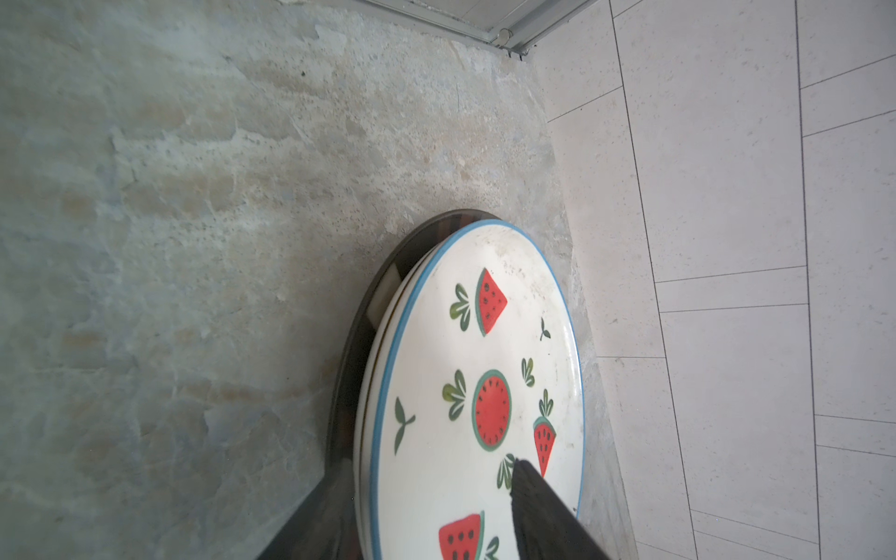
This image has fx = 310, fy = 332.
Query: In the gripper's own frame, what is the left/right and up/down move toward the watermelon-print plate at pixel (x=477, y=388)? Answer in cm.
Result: Move the gripper 2.5 cm to the right and 2.5 cm down.
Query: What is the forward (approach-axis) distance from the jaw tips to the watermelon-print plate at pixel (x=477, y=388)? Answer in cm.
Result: I'd say 6.5 cm.
